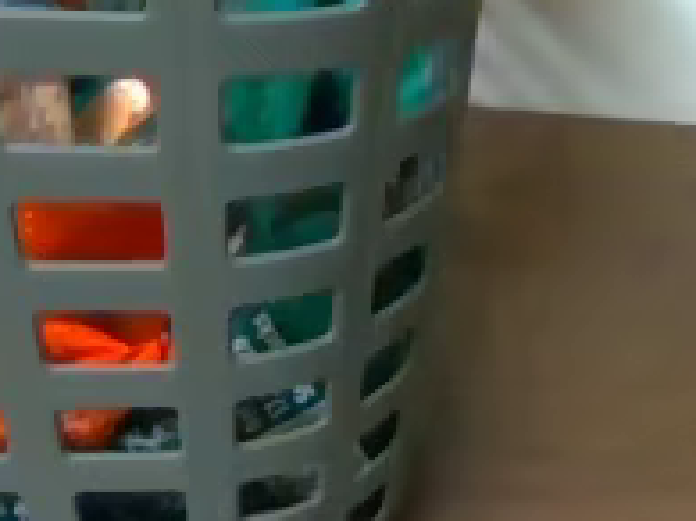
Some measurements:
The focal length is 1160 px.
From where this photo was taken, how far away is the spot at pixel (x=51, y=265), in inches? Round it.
8 inches.

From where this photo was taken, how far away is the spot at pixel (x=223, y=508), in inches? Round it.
10 inches.

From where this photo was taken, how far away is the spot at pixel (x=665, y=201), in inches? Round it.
21 inches.

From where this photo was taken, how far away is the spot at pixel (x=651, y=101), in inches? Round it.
24 inches.

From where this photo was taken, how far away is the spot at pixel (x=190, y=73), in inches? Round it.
7 inches.

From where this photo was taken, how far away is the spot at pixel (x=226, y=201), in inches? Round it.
8 inches.

